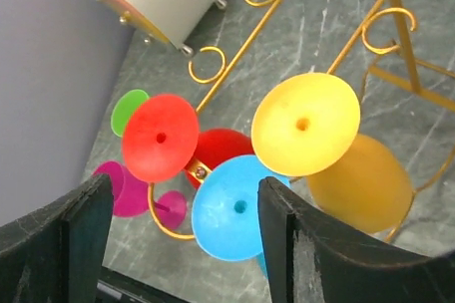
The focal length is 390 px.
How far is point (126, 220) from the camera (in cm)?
78.3
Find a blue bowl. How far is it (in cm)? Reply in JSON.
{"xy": [225, 218], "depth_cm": 26.8}
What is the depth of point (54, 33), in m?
0.873
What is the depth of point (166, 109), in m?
0.327
